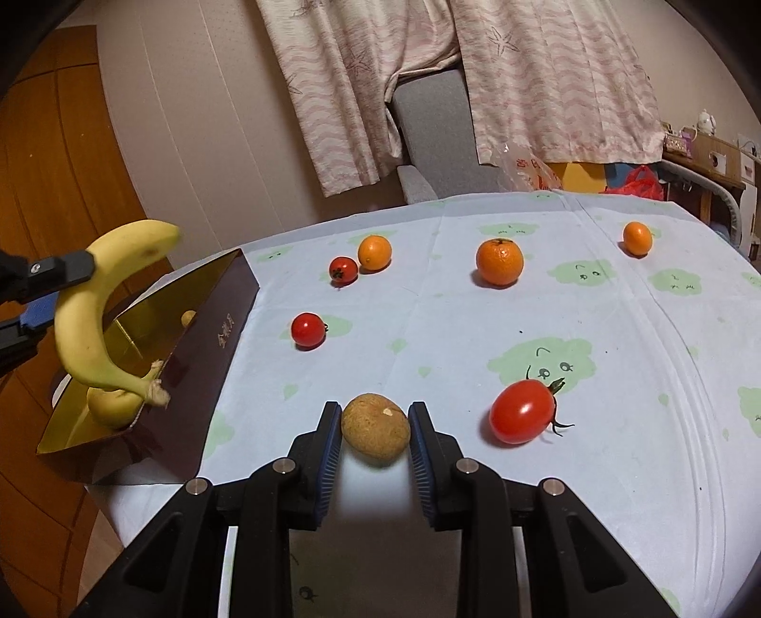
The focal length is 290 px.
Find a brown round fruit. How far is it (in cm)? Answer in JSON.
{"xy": [374, 423], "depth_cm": 11.1}
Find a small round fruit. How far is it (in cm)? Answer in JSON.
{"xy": [374, 252], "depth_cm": 28.7}
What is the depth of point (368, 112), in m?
0.833
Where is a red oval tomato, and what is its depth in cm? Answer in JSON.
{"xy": [521, 410], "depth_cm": 10.8}
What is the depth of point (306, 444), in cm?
9.1
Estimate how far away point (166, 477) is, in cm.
13.1
